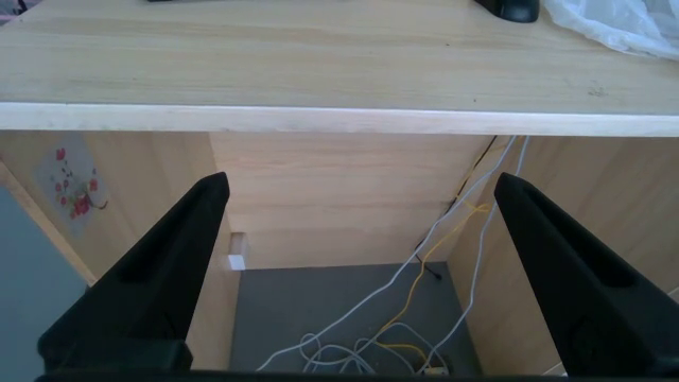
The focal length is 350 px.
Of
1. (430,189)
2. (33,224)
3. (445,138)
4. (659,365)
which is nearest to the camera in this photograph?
(659,365)

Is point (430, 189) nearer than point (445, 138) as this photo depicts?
No

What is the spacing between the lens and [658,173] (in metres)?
0.519

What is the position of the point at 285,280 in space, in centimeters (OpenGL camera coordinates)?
(-14.9, -25.6, -114.2)

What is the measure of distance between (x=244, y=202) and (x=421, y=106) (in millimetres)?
743

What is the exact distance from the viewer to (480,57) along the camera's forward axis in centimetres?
26.7

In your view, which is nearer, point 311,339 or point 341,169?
point 341,169

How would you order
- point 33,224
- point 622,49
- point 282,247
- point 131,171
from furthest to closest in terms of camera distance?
point 282,247 > point 131,171 > point 33,224 > point 622,49

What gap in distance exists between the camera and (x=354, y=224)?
40.71 inches

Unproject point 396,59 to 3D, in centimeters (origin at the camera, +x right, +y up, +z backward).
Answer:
(4.9, 10.8, -26.0)

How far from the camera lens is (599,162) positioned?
0.611 m

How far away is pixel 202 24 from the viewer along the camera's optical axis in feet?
0.941

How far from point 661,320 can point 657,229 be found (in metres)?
0.630

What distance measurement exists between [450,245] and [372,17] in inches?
38.07

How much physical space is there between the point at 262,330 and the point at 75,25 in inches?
36.51

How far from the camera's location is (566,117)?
0.235 m

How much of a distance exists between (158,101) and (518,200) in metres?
0.208

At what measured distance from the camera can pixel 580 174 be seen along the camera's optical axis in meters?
0.653

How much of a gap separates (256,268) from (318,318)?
26.5 cm

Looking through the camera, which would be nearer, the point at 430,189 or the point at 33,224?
the point at 33,224

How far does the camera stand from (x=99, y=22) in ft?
0.937

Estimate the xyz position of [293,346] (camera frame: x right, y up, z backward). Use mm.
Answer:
(-111, -422, -1023)

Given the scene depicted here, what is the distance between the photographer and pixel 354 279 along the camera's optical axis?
3.797ft
